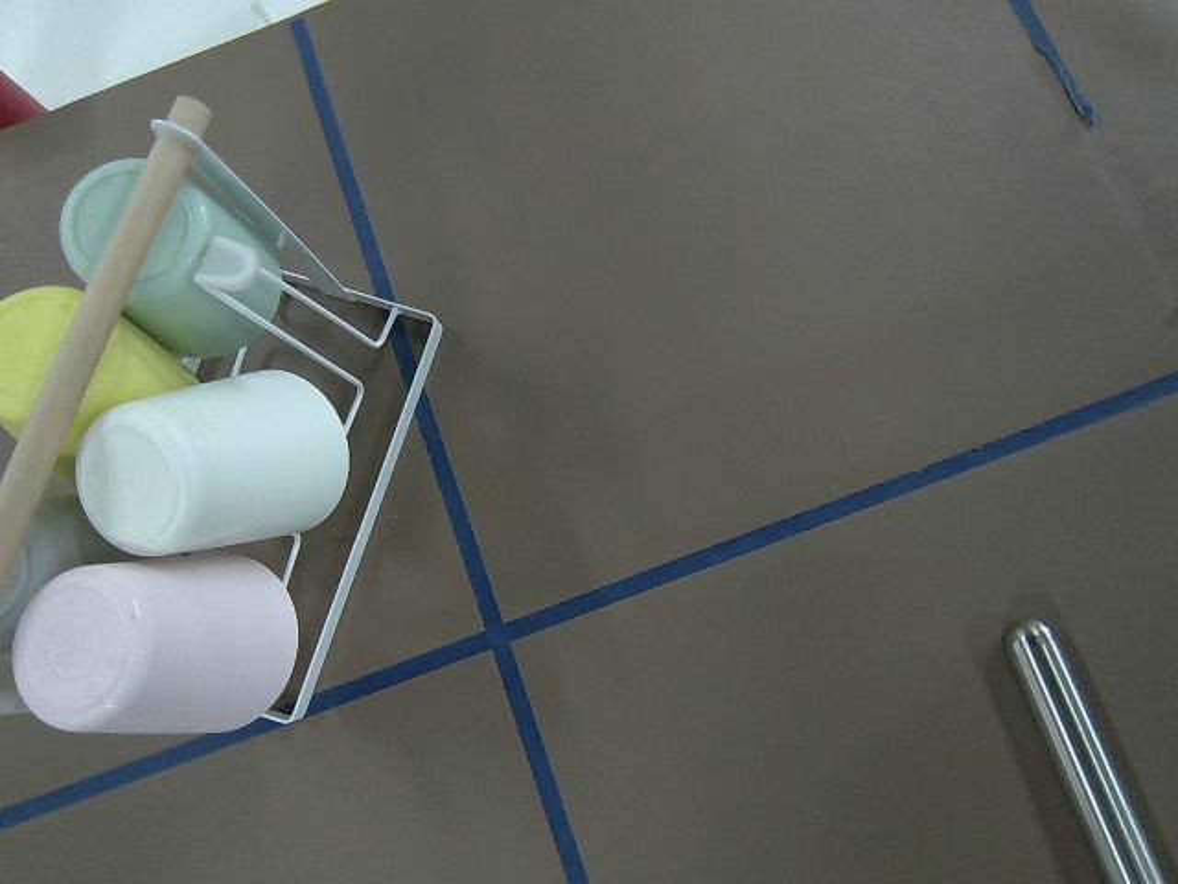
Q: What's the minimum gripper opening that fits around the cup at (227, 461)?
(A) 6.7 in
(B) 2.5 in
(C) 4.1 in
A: (B)
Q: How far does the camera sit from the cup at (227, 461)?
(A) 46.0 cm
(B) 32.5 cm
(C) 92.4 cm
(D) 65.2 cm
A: (B)
